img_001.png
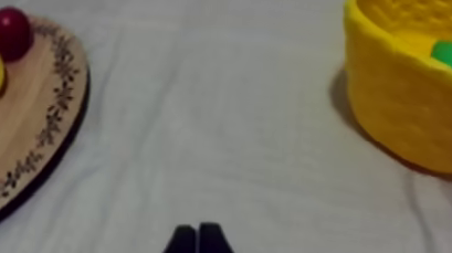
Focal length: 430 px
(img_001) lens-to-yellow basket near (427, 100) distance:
26.6 centimetres
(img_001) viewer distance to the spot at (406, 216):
29.1 centimetres
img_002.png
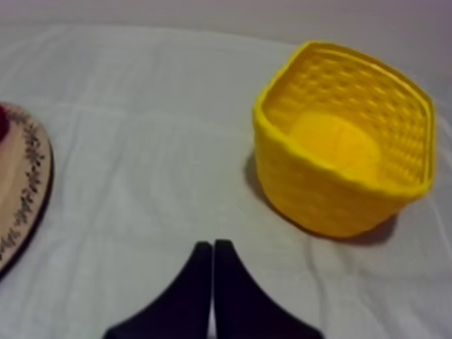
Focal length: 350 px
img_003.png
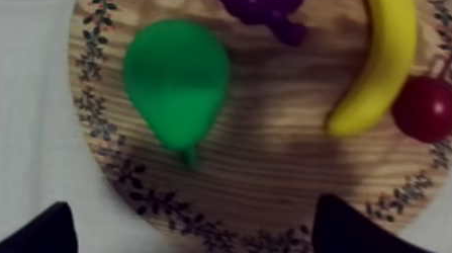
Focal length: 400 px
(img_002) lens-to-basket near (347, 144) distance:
43.1 centimetres
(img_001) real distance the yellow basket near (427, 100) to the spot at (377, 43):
5.1 centimetres
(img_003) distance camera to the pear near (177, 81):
21.1 centimetres
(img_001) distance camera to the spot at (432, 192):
30.5 centimetres
